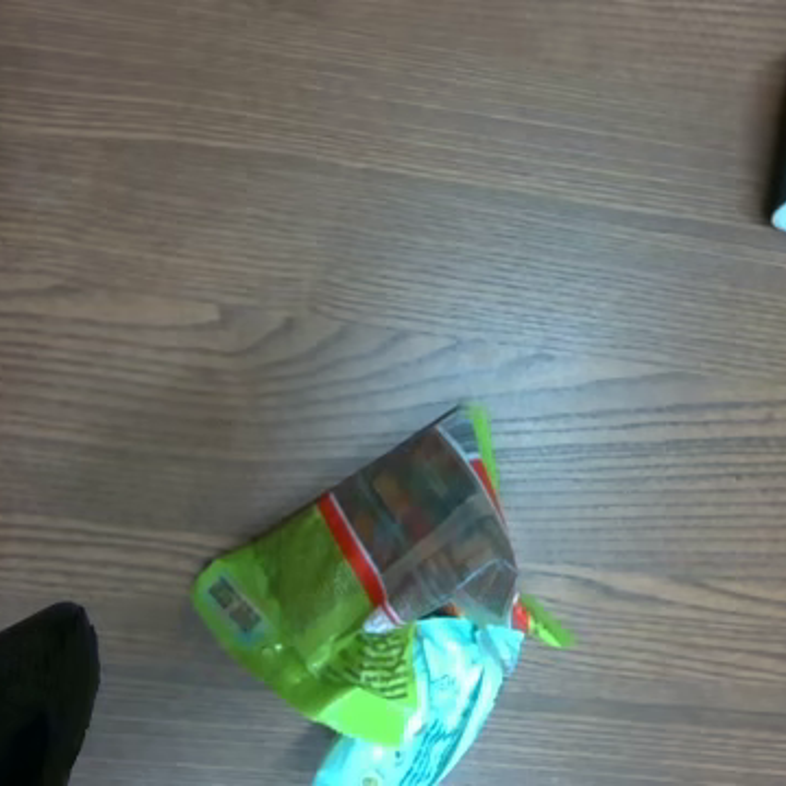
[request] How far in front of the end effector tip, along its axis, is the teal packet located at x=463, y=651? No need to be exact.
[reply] 19 centimeters in the pointing direction.
